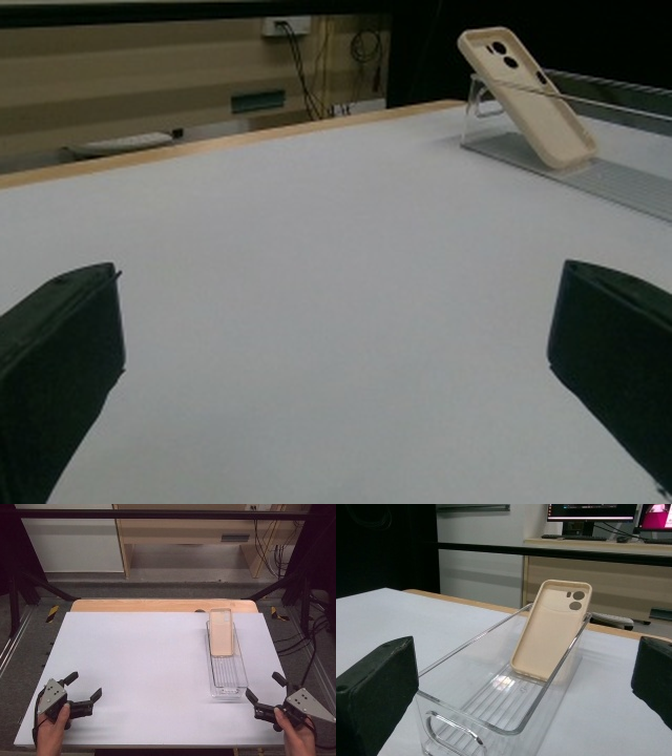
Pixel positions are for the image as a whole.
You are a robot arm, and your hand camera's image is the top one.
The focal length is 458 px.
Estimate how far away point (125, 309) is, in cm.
25.0
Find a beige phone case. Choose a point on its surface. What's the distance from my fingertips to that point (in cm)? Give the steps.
Where the fingertips would meet: at (325, 282), depth ≈ 11.4 cm
Beige phone case: at (526, 93), depth ≈ 46.0 cm
Ahead = object depth − fingertip depth = 46.0 − 11.4 = 34.6 cm
Right of the fingertips ≈ 23.4 cm
Down from the fingertips ≈ -16.9 cm
Total distance = √(ahead² + right² + down²) = √(34.6² + 23.4² + (-16.9)²) = 45.1 cm
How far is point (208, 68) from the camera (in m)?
1.467
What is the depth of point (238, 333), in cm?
23.4
